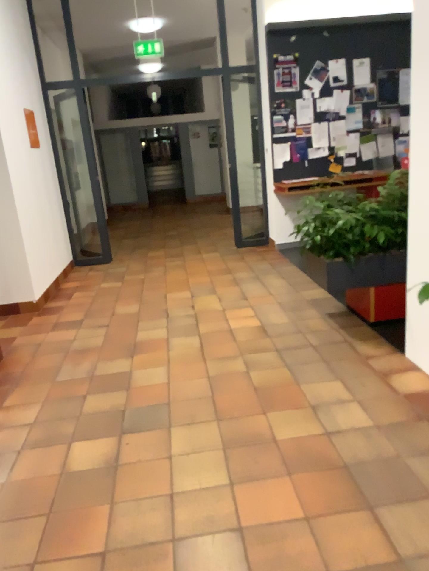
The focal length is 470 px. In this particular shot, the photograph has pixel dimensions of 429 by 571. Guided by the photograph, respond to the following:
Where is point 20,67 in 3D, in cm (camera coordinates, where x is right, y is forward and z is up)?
(-197, 477, 217)

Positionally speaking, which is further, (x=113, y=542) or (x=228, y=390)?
(x=228, y=390)

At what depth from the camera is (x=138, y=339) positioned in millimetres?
3645

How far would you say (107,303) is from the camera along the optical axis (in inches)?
181

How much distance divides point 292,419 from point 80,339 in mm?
2035

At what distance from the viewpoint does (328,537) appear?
1.66m

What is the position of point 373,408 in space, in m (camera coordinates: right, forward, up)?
(0.83, 2.43, -0.67)

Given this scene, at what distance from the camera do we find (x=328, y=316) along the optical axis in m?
3.76

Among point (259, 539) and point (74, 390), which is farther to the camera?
point (74, 390)

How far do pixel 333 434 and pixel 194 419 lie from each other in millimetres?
721

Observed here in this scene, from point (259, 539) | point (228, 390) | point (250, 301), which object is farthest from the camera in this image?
point (250, 301)

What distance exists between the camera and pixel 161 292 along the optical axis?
15.6 feet

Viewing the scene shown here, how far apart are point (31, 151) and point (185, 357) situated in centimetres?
296

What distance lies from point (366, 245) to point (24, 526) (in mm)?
2595

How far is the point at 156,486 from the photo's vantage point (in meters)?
2.02

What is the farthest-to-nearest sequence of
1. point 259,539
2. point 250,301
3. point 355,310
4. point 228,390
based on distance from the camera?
1. point 250,301
2. point 355,310
3. point 228,390
4. point 259,539

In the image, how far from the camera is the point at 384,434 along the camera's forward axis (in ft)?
7.23

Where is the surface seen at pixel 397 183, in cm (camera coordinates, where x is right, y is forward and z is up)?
(128, 325, 67)

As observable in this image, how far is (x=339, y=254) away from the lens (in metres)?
3.28

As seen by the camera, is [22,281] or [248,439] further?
[22,281]

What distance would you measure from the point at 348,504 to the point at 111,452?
1121 mm

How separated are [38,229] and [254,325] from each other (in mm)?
2609

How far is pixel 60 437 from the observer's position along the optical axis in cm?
245
